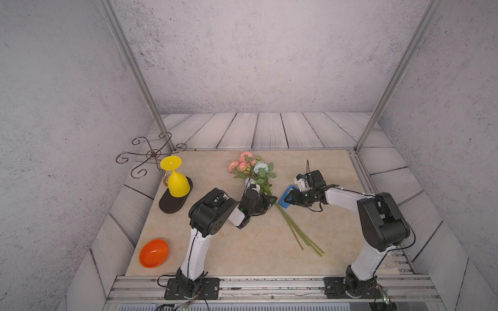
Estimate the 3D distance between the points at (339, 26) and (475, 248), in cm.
90.0
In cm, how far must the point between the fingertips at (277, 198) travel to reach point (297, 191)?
14.1
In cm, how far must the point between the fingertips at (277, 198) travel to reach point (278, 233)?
17.2
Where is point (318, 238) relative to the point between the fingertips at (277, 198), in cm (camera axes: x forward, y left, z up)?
-10.3, -17.2, -16.0
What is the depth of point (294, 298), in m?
0.737
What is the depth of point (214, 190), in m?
0.632
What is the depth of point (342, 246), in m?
0.855
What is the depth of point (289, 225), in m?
0.902
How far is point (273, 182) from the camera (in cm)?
107.0
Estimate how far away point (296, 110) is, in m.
1.075
